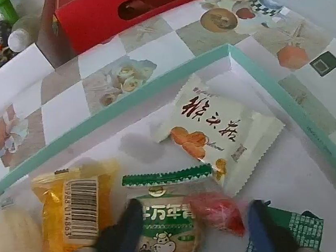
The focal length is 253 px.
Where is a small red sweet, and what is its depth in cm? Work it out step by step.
Location: (218, 212)
Endpoints: (210, 226), (222, 194)
Size in the image = √((222 - 210)² + (226 - 194)²) = 34 px
Physical size ≈ 2.2 cm
Depth = focal length · physical size / size in the image = 253 · 2.2 / 34 = 16.4 cm
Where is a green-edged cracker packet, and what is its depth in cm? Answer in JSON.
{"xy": [169, 235], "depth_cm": 14.6}
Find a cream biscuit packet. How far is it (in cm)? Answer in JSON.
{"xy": [218, 132], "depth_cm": 18.0}
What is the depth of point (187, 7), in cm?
30.3
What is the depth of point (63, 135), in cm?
20.1
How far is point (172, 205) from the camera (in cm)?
15.3
